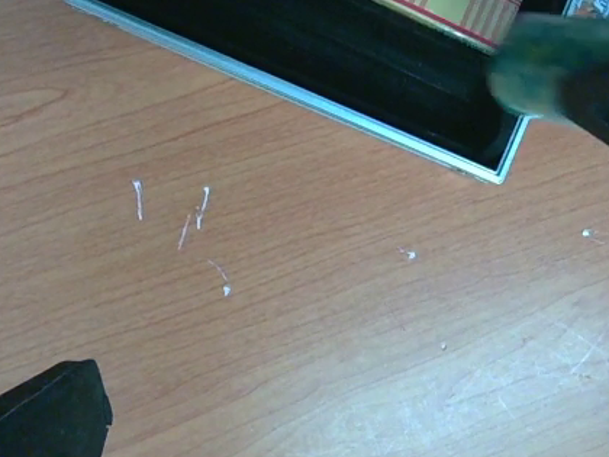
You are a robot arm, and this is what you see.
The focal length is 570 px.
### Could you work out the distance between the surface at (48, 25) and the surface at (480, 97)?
Best guess: 0.204 meters.

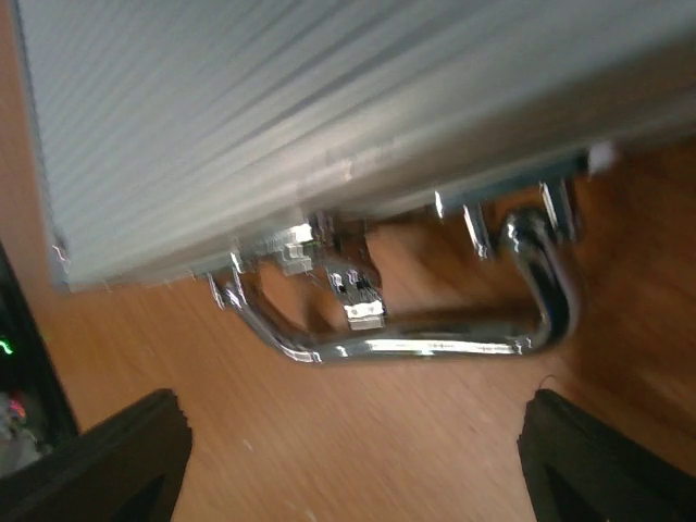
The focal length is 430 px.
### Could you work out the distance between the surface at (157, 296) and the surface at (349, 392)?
Best guess: 0.140 meters.

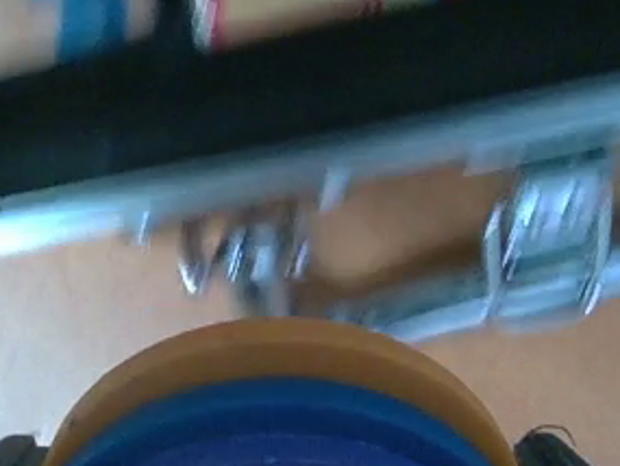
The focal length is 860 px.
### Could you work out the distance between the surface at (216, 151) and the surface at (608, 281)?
Best guess: 0.080 meters.

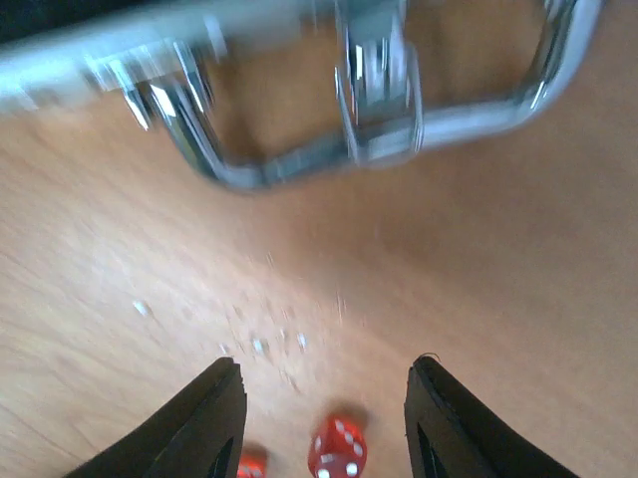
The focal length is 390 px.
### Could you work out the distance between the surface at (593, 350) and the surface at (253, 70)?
Best guess: 0.145 meters.

